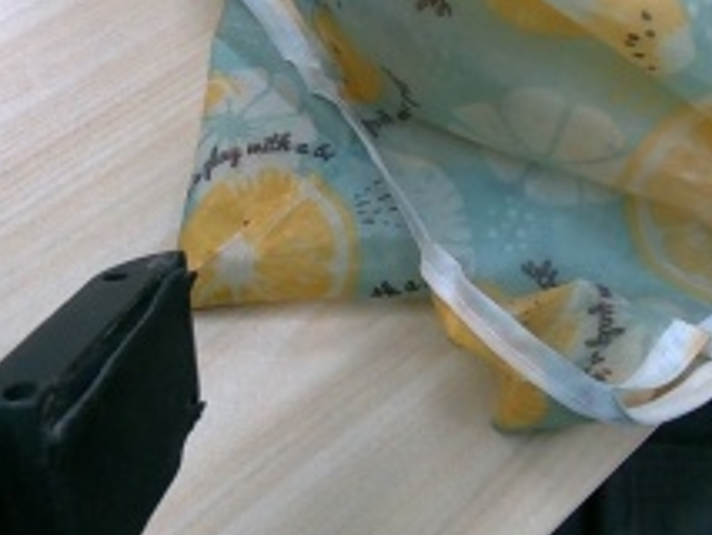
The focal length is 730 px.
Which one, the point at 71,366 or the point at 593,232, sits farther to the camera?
the point at 593,232

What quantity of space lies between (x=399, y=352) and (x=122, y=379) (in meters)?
0.098

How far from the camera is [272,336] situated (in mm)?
172

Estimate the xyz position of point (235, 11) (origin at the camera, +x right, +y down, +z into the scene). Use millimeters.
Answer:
(-33, -72, 201)

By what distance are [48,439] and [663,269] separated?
0.140m

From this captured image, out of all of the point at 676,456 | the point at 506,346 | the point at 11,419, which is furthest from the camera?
the point at 676,456

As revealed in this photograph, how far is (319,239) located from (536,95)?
0.059 meters

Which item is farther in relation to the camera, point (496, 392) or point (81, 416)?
point (496, 392)

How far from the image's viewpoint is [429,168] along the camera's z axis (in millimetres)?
174

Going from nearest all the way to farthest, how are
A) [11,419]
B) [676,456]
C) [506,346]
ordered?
[11,419] < [506,346] < [676,456]

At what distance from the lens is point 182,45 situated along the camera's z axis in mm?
204

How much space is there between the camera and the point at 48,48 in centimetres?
20.3

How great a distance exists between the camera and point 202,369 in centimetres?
16.9

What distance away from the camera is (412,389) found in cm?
16.7

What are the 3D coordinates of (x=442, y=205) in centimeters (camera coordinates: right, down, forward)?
(2.1, -1.5, 17.0)

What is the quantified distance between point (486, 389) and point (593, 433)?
0.086 ft

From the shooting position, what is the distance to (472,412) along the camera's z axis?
166 millimetres

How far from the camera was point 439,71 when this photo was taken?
14.9 centimetres

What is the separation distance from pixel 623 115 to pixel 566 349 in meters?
0.053

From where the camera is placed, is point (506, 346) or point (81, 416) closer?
point (81, 416)

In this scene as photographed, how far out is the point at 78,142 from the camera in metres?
0.191

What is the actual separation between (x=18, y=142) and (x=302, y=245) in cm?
8.3

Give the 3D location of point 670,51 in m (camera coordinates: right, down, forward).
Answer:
(0.051, -0.035, 0.113)
